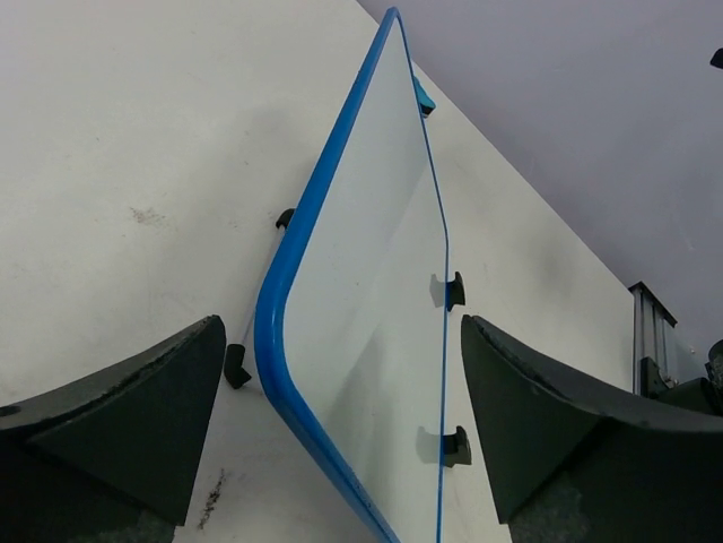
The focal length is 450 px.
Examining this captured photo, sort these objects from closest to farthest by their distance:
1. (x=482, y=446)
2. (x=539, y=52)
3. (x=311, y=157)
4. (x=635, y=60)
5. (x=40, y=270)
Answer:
1. (x=482, y=446)
2. (x=40, y=270)
3. (x=311, y=157)
4. (x=635, y=60)
5. (x=539, y=52)

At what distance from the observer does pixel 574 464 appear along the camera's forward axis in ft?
0.235

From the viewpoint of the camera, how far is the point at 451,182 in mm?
569

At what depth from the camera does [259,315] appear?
0.105m

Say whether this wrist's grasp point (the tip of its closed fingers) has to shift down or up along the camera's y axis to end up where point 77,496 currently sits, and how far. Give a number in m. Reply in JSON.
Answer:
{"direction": "down", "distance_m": 0.019}

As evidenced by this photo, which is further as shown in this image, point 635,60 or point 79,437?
point 635,60

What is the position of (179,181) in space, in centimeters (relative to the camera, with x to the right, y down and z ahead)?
(-12.6, -6.6, 30.9)

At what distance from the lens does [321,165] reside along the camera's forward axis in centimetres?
15.0

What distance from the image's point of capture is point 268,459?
23.7 centimetres

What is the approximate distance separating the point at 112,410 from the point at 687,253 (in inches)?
34.24

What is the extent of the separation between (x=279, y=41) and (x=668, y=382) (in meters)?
0.669

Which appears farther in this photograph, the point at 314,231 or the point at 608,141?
the point at 608,141

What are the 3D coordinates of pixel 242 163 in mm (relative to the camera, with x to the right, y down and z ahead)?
(-94, -91, 357)

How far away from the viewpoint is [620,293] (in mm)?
712

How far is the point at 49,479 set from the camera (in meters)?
0.066

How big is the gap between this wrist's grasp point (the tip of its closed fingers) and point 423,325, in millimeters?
157

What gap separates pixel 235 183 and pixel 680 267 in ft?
2.456

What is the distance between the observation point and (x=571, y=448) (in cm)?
7.3

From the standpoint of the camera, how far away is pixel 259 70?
0.450 meters

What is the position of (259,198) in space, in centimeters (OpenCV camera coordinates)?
(-7.8, -6.1, 34.7)

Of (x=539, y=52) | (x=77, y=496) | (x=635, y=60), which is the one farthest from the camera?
(x=539, y=52)

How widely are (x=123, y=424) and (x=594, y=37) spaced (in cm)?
80.5

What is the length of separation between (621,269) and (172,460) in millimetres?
849

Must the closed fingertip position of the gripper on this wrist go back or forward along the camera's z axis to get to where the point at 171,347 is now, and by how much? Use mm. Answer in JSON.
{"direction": "back", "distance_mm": 36}

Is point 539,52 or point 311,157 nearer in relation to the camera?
point 311,157

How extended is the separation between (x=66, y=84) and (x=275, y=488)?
294mm

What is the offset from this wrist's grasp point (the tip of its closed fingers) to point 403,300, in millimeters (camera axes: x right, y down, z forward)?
(30, -4, 100)
